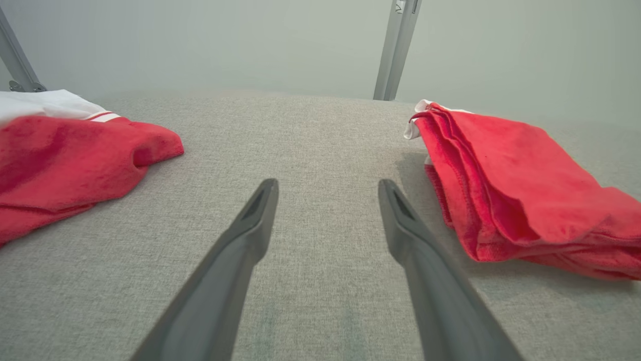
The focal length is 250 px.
depth at point (405, 113) (inches)	14.6
nearer the camera, point (281, 342) or point (570, 301)	point (281, 342)
point (594, 151) depth (inches)	13.0
point (200, 127) compared to point (178, 166), nearer	point (178, 166)
estimated depth of point (473, 160) (inches)	7.0
Euclidean distance point (473, 160) to point (281, 342) (inches)	6.8
